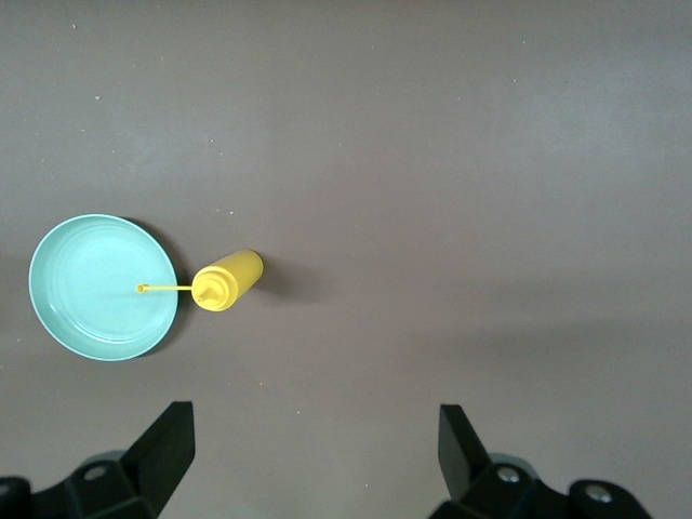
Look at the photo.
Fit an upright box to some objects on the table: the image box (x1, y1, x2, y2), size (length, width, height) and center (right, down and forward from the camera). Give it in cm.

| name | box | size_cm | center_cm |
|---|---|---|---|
| yellow squeeze bottle | [191, 250, 264, 311] | [4.7, 4.4, 15.2] | [-12.8, 1.7, 49.1] |
| turquoise plate | [29, 214, 177, 361] | [19.1, 19.0, 2.0] | [-32.4, 3.9, 56.5] |

